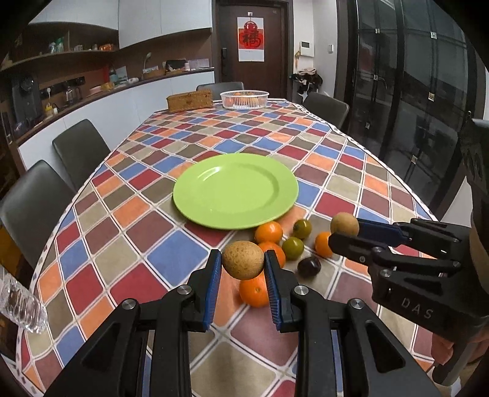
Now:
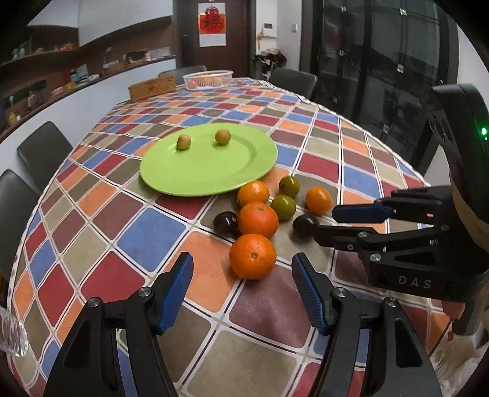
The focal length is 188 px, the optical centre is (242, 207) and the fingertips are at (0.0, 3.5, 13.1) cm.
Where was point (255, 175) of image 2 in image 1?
[274, 213]
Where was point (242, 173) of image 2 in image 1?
[263, 209]
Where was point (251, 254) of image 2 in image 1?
[255, 288]
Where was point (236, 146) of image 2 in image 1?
[261, 180]
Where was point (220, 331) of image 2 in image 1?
[221, 341]
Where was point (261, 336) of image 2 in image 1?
[252, 351]
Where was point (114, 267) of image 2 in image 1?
[142, 277]
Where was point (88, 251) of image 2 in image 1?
[120, 259]
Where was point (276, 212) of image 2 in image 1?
[285, 252]
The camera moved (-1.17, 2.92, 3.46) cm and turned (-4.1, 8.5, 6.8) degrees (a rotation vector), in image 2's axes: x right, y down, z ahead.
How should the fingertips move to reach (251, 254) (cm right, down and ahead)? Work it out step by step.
In image 1: (255, 288)
Lens distortion: too large to triangulate
Depth by eye ≈ 14.4 cm
Right of the camera = (x − centre x) × depth / focal length = (251 − 242) × 14.4 / 188 = 0.7 cm
Down from the camera = (y − centre y) × depth / focal length = (254 − 207) × 14.4 / 188 = 3.6 cm
Offset = (right, down, depth) − fingertips = (0.7, 3.6, 14.4) − (0.0, 3.5, 13.1) = (0.7, 0.1, 1.3) cm
Between the fingers? maybe
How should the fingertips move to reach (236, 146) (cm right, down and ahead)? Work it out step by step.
In image 1: (261, 180)
Lens distortion: too large to triangulate
Depth by eye ≈ 31.9 cm
Right of the camera ≈ -1.1 cm
Down from the camera ≈ -10.7 cm
Offset = (right, down, depth) − fingertips = (-1.1, -10.7, 31.9) − (0.0, 3.5, 13.1) = (-1.1, -14.2, 18.8) cm
Between the fingers? no
